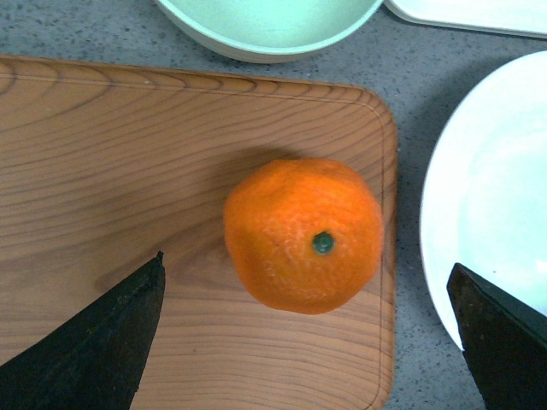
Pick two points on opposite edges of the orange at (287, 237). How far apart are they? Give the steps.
True span ≈ 6.6 cm
Edges: (226, 242), (382, 231)
Apparent span = √((382 − 226)² + (242 − 231)²) = 156 px
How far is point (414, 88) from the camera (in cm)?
23.0
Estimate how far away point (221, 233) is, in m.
0.192
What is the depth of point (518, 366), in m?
0.075
